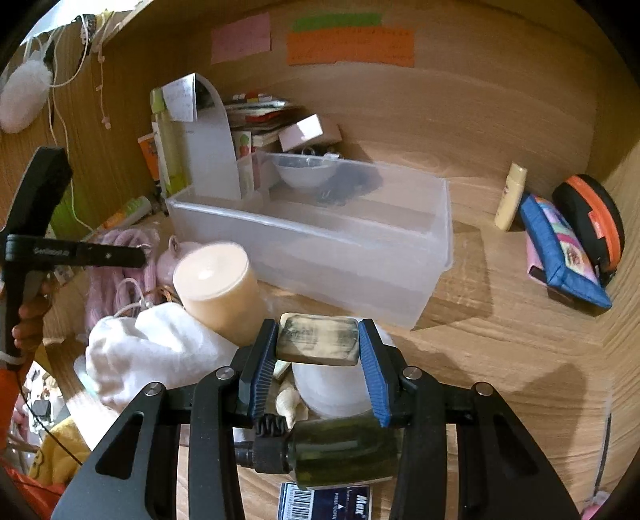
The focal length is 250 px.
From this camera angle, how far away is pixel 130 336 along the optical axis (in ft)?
0.35

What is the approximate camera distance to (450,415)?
2.43 inches

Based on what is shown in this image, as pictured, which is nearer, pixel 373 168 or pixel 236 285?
pixel 236 285

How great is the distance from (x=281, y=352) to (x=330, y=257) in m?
0.08

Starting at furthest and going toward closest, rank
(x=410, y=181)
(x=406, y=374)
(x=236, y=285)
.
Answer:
(x=410, y=181), (x=236, y=285), (x=406, y=374)

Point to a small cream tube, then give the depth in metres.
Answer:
[510,196], 0.255 metres

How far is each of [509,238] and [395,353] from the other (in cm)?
31.7

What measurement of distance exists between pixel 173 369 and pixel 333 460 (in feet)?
0.31

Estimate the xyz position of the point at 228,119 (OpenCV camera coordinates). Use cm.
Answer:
(-12.7, -21.1, 29.6)

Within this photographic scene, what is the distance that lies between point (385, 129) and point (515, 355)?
0.34 meters

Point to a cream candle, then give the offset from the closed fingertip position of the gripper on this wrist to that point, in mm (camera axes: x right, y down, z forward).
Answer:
(220, 288), offset (-57, -24, 7)

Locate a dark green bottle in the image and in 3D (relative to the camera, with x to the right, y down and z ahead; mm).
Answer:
(340,452), at (11, 86, 91)

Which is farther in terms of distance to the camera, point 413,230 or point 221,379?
point 413,230

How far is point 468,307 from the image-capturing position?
19.4 centimetres

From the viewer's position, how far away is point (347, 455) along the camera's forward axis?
90 millimetres

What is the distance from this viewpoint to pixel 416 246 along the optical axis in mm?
265

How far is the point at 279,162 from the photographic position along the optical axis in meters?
0.31

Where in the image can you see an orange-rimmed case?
[592, 224]

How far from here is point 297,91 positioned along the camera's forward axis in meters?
0.34

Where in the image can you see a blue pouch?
[560,248]

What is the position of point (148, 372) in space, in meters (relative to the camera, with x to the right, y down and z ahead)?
(-0.091, 0.058, 0.103)

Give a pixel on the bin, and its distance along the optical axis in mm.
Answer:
(320, 240), 160 mm

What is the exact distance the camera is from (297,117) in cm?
36.2
